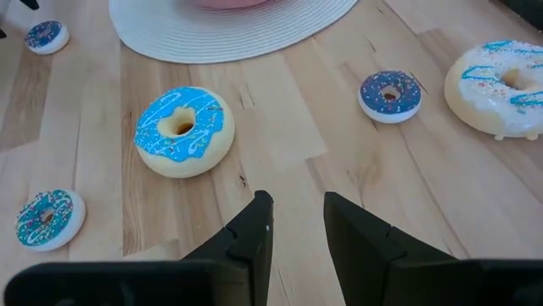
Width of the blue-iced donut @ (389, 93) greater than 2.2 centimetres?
yes

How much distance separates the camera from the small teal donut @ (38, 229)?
20.5 centimetres

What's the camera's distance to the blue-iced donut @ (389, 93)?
22.6 centimetres

